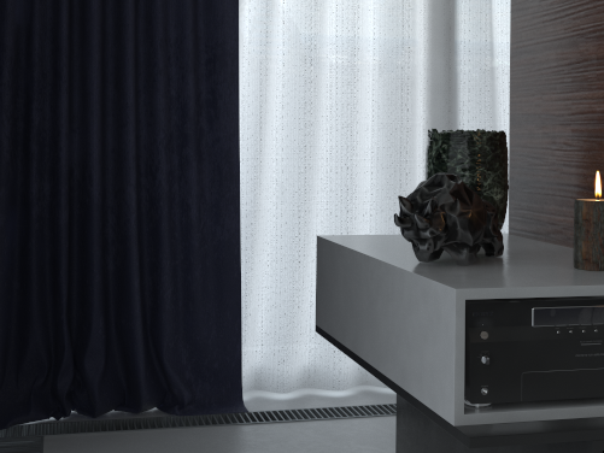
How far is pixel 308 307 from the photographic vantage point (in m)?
3.00

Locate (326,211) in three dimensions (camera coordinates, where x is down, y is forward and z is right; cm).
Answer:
(-4, 300, 7)

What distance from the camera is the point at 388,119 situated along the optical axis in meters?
3.00

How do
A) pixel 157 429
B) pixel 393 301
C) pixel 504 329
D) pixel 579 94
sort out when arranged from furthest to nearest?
1. pixel 157 429
2. pixel 579 94
3. pixel 393 301
4. pixel 504 329

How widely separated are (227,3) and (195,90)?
25 cm

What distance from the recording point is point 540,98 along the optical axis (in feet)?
7.08

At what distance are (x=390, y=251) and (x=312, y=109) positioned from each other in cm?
103

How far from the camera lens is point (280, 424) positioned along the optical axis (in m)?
2.71

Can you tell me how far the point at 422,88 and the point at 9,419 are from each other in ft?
4.62

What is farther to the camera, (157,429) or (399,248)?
(157,429)

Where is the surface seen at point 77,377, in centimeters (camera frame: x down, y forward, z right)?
(38, 283, -57)

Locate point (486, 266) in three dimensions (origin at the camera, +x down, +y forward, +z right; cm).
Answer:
(7, 173, 30)

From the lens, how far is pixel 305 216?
2.94 meters

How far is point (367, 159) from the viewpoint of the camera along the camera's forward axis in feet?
9.93

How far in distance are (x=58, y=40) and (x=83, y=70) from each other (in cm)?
11

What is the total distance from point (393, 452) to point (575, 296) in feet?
3.28

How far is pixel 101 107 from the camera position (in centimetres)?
273

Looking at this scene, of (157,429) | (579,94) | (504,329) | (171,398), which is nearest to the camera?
(504,329)

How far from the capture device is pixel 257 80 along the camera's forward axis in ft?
9.51

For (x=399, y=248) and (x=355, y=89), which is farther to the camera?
(x=355, y=89)

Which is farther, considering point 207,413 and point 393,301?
point 207,413

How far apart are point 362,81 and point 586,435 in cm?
167

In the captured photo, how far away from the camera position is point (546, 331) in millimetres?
1518
